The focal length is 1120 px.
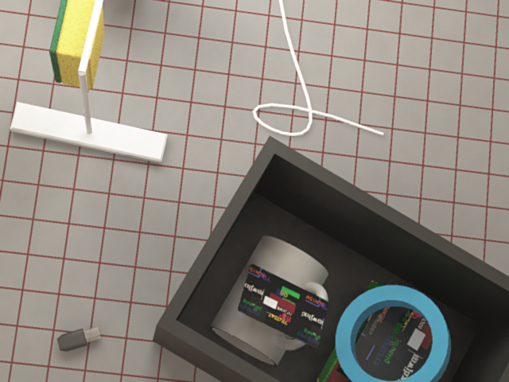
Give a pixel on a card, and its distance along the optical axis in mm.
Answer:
(283, 305), 1045 mm

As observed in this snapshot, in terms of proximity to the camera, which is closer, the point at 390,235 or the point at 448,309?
the point at 390,235

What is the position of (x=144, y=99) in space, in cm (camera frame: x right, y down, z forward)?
(-11.7, -9.7, 119.1)

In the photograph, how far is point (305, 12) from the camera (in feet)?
4.045

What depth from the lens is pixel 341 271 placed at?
3.845 ft

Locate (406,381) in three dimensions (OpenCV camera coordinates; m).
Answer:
(0.138, 0.172, 1.010)

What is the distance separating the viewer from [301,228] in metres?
1.177

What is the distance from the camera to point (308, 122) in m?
1.203

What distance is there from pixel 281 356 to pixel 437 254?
0.621ft

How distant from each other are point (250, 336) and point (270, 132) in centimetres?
24.0

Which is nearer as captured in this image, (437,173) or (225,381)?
(225,381)

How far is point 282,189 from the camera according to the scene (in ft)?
3.653

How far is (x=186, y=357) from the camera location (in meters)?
1.104

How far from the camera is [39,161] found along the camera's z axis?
3.821ft

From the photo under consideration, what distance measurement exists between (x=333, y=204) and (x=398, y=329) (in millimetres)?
135

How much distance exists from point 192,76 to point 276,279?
26.9cm

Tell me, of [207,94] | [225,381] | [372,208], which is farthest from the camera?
[207,94]

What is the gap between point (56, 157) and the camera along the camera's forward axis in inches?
45.96
